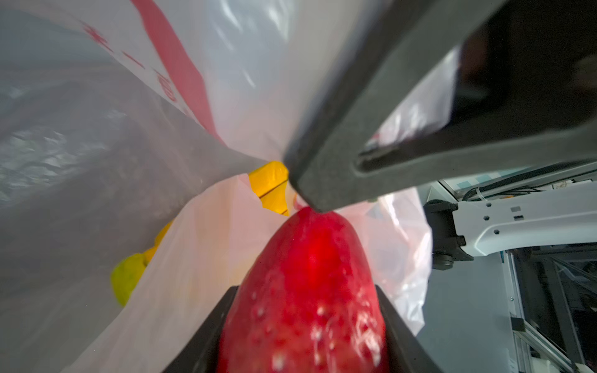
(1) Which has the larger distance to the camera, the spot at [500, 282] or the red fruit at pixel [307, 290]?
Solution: Probably the spot at [500, 282].
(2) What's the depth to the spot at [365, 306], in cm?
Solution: It's roughly 6.5 cm from the lens.
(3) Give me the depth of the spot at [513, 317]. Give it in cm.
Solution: Around 53.0 cm.
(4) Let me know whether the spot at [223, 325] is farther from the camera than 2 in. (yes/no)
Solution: Yes.
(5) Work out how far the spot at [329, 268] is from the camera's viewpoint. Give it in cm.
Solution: Depth: 6.7 cm.
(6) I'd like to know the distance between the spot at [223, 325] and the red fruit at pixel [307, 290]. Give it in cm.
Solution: They're about 2.8 cm apart.
